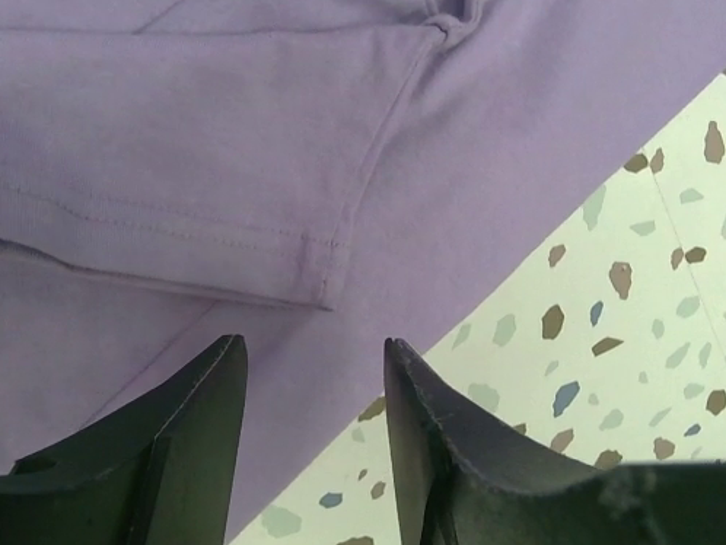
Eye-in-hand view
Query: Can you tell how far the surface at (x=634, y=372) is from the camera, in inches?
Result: roughly 11.0 in
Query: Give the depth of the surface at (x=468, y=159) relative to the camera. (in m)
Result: roughly 0.201 m
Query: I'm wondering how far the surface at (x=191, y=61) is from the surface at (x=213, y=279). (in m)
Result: roughly 0.063 m
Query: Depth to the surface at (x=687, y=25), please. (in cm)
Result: roughly 22.2 cm
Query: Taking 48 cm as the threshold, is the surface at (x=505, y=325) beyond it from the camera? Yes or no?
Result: no
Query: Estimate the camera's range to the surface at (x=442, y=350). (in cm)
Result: roughly 22.6 cm
